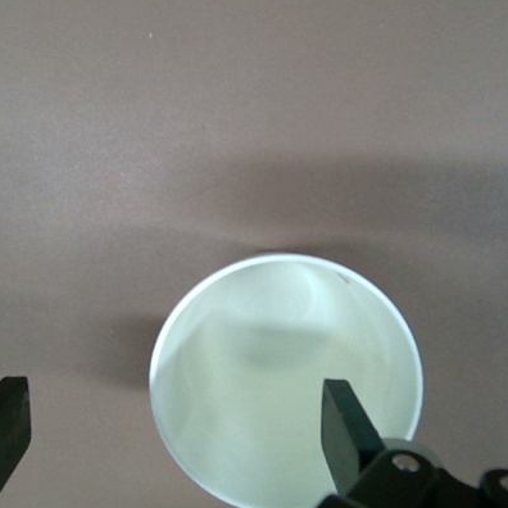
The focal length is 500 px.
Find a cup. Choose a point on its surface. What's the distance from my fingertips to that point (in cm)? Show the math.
Where the fingertips would meet: at (175, 406), depth ≈ 16.4 cm
Cup: at (246, 350), depth ≈ 21.9 cm
Forward = object depth − fingertip depth = 21.9 − 16.4 = 5.5 cm
Right of the fingertips ≈ 2.8 cm
Down from the fingertips ≈ -0.4 cm
Straight-line distance = √(forward² + right² + down²) = √(5.5² + 2.8² + (-0.4)²) = 6.2 cm
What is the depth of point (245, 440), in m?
0.175
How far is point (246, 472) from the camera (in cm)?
15.8
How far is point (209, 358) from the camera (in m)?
0.212
